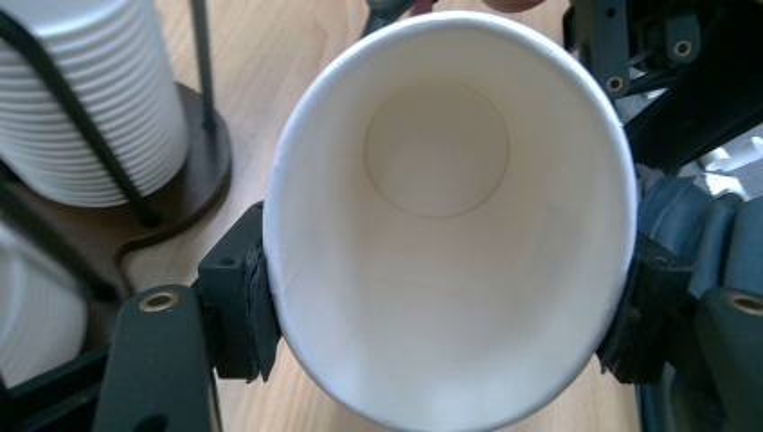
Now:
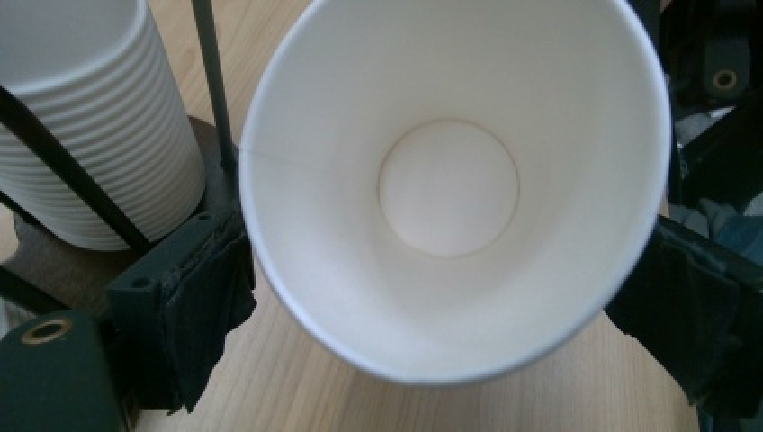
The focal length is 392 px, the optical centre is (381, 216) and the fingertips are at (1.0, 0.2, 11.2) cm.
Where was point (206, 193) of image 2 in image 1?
[190, 151]
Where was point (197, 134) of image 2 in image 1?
[181, 94]
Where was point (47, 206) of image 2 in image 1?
[40, 157]
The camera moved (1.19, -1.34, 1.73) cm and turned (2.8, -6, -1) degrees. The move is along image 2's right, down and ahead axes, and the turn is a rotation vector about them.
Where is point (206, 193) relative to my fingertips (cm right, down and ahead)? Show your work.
Same point in image 1: (190, 151)
Lens distortion: small
Corrected for the turn = (190, 151) rotated by (-2.8, 6, 1) degrees = (241, 170)
Parallax in x = 241 - 206 = 35 px
Pixels from centre = 241 - 381 = -140 px
Depth = (focal length × move right - pixels from centre × move ahead) / parallax = (392 × 1.19 - (-140) × 1.73) / 35 = (466.48 - (-242.2)) / 35 = 708.68 / 35 = 20.2 cm
Right of the camera = (x - centre x) × depth / focal length = (206 - 381) × 20.2 / 392 = -9.0 cm
Down from the camera = (y - centre y) × depth / focal length = (193 - 216) × 20.2 / 392 = -1.2 cm
Offset = (right, down, depth) - fingertips = (-9.0, -1.2, 20.2) - (1.0, 0.2, 11.2) = (-10.0, -1.4, 9.0) cm
Is that point where the fingertips would close? no
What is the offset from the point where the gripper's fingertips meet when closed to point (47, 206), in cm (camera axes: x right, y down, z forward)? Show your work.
Same point in image 1: (40, 157)
Lens distortion: small
Corrected for the turn = (40, 157) rotated by (-2.8, 6, 1) degrees = (109, 175)
Parallax in x = 109 - 47 = 62 px
Pixels from centre = 109 - 381 = -272 px
Depth = (focal length × move right - pixels from centre × move ahead) / parallax = (392 × 1.19 - (-272) × 1.73) / 62 = (466.48 - (-470.56)) / 62 = 937.04 / 62 = 15.1 cm
Right of the camera = (x - centre x) × depth / focal length = (47 - 381) × 15.1 / 392 = -12.9 cm
Down from the camera = (y - centre y) × depth / focal length = (206 - 216) × 15.1 / 392 = -0.4 cm
Offset = (right, down, depth) - fingertips = (-12.9, -0.4, 15.1) - (1.0, 0.2, 11.2) = (-13.9, -0.6, 3.9) cm
Is that point where the fingertips would close? no
